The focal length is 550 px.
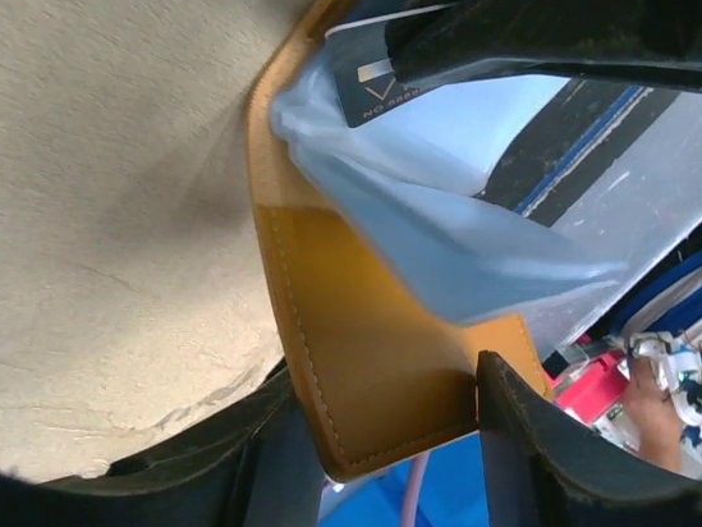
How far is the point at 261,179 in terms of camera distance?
0.13 metres

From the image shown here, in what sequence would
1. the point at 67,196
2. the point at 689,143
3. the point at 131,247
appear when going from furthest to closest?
the point at 689,143, the point at 131,247, the point at 67,196

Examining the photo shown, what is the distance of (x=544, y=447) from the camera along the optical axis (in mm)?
78

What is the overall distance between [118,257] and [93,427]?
0.08 m

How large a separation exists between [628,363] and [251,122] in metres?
0.93

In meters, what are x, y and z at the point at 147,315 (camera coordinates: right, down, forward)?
(-0.056, 0.015, 0.162)

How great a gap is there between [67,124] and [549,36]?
0.284 ft

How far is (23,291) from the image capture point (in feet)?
0.43

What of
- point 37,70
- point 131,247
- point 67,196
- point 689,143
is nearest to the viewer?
point 37,70

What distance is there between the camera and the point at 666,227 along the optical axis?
19.84 inches

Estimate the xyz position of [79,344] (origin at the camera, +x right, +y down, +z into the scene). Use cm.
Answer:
(-7.0, 2.1, 15.5)

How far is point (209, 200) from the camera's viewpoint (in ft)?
0.47

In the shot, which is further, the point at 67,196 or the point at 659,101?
the point at 659,101

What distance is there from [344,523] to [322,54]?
19.09 inches

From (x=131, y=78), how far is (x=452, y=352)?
0.293 feet

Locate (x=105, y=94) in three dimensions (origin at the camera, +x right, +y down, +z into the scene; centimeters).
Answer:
(-4.4, -3.1, 10.8)

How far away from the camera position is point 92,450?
200 mm

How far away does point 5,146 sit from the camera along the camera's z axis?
105 millimetres

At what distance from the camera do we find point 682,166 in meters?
0.37

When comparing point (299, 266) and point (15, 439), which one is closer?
point (299, 266)

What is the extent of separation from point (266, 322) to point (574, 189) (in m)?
0.17

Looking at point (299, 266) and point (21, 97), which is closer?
point (21, 97)

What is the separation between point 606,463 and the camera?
0.07 metres
